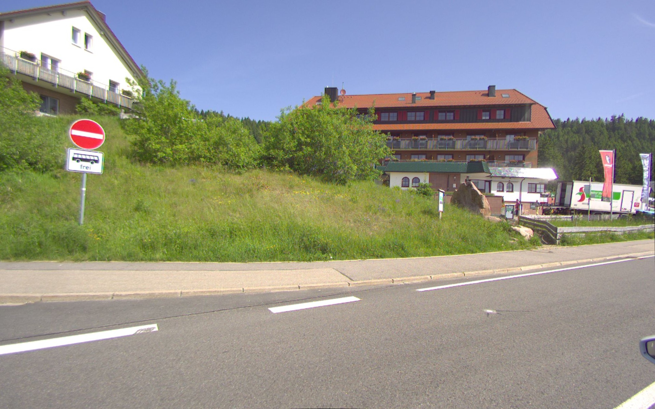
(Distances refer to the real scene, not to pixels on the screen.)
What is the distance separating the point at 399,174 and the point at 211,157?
29.3 metres

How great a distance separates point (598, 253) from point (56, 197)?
18356mm

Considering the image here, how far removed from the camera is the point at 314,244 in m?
8.89

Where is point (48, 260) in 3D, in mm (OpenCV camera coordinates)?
(-6163, 1136, 7359)

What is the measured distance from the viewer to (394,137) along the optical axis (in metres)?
47.0

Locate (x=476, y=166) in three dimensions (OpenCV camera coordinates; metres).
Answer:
(16.99, -4.48, 39.04)

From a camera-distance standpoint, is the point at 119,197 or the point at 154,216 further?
the point at 119,197

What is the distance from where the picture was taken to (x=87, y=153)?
28.7 ft

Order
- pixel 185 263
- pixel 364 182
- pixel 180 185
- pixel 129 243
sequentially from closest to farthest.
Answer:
1. pixel 185 263
2. pixel 129 243
3. pixel 180 185
4. pixel 364 182

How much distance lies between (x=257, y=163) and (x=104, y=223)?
38.2 feet

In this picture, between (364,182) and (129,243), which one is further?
(364,182)

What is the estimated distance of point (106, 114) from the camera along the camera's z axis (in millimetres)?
24115

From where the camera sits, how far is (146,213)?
1098cm

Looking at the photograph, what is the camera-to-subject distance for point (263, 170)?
18.2m

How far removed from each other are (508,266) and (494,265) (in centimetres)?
46

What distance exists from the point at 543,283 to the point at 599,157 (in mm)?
26801

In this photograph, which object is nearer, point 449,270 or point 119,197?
point 449,270

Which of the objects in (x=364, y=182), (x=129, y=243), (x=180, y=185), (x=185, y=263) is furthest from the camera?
(x=364, y=182)

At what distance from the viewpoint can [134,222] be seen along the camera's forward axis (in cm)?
1022

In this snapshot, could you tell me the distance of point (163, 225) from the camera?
9.34 m

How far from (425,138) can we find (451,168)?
8984 mm

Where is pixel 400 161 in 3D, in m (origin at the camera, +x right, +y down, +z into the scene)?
(8.81, -5.46, 41.96)

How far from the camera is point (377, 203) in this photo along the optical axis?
1460cm
